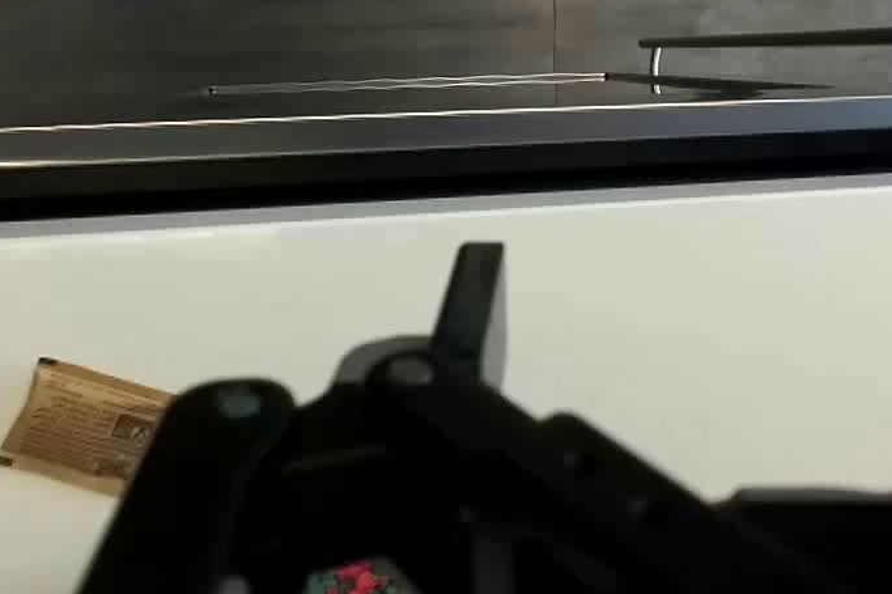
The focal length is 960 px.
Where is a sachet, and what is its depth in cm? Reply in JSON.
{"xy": [81, 429], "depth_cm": 40.0}
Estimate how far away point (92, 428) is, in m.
0.399
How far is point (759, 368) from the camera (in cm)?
48.4
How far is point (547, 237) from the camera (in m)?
0.450
